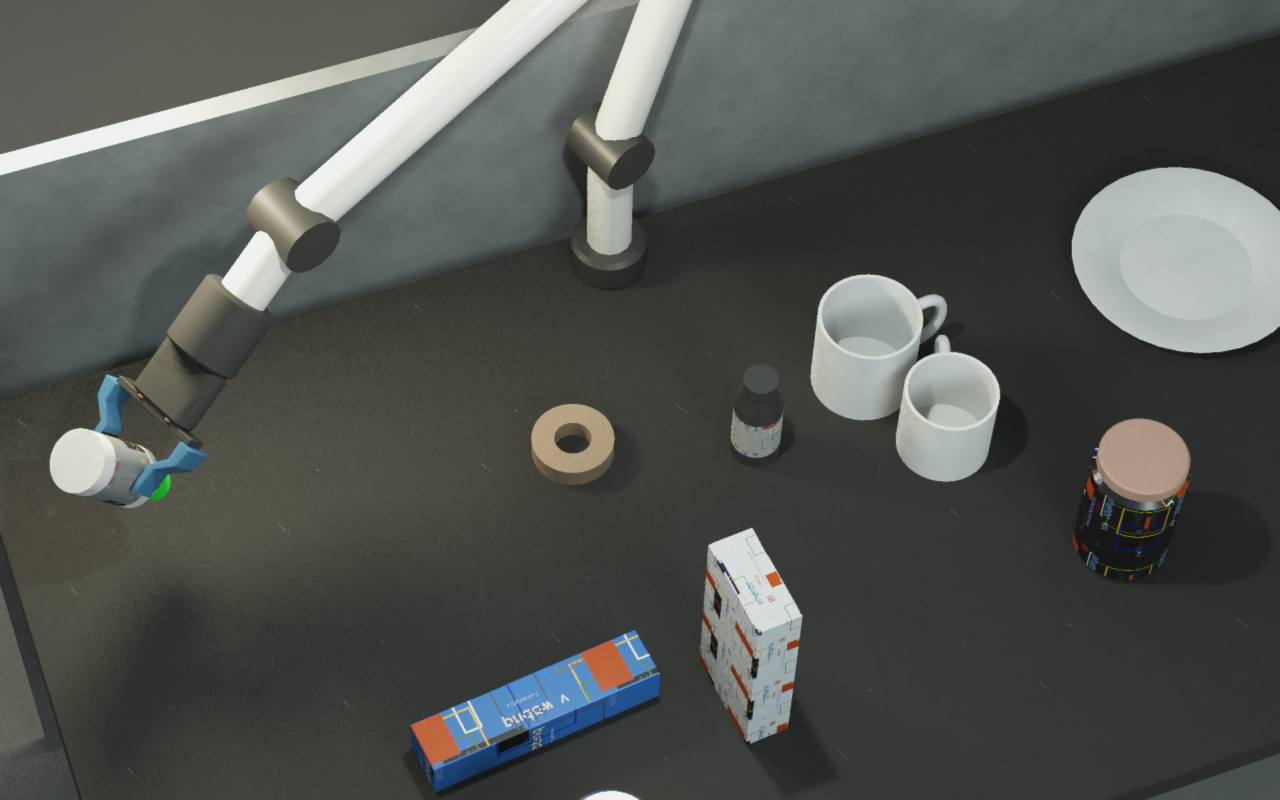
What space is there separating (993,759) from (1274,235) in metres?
0.603

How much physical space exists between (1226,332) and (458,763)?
0.799m

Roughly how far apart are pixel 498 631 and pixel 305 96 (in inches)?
18.37

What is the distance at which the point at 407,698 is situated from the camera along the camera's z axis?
2.436 meters

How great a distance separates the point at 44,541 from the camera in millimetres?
2514

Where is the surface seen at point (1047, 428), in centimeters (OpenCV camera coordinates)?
(35.4, 2.5, 260.2)

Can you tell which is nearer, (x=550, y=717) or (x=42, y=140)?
(x=550, y=717)

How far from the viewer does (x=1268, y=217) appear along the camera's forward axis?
2.722m

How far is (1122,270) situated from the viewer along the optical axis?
8.847ft

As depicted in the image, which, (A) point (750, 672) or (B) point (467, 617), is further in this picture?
(B) point (467, 617)

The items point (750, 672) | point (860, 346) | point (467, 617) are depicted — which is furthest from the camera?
point (860, 346)

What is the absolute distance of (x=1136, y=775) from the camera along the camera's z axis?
2.411 metres

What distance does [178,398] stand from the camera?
7.801ft

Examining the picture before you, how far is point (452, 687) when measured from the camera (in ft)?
8.015

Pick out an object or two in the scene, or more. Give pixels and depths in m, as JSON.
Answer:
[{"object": "plate", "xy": [1182, 259], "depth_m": 2.705}]

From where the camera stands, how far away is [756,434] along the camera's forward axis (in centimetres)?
253.0

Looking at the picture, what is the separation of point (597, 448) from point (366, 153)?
35.6 cm

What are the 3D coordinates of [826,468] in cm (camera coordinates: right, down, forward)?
(16.0, 5.9, 257.3)
